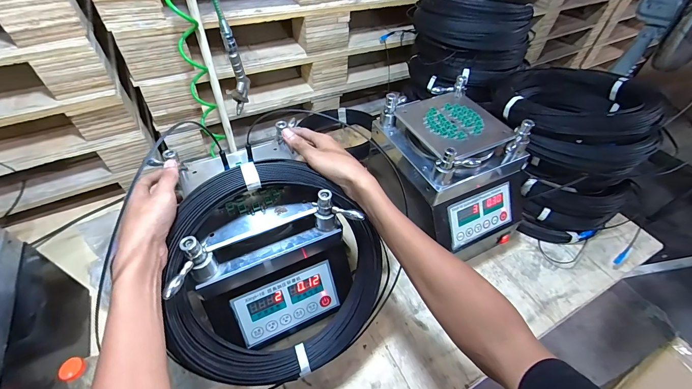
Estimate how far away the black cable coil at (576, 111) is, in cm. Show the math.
Edges: (491, 98), (664, 116)
True size ≈ 38.7 cm
Size in the image = √((664 - 491)² + (116 - 98)²) = 174 px
Focal length ≈ 310 px
Depth = focal length · true size / size in the image = 310 · 38.7 / 174 = 68.9 cm
